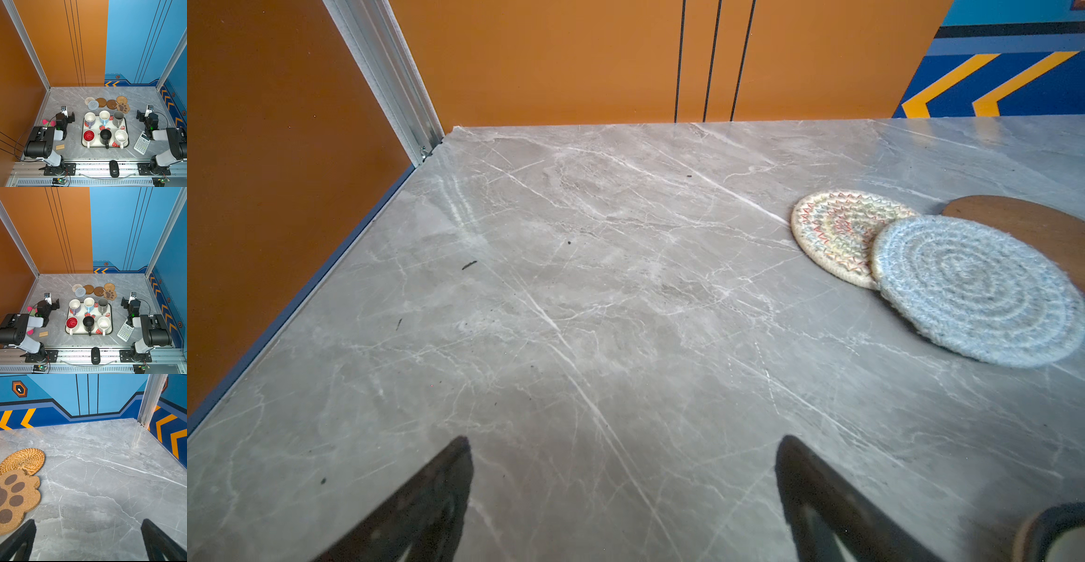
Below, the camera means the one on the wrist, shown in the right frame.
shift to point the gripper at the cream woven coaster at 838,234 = 16.7 centimeters right and 0.7 centimeters up.
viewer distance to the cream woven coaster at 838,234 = 24.1 centimeters.
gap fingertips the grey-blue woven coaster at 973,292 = 24.3 centimeters.
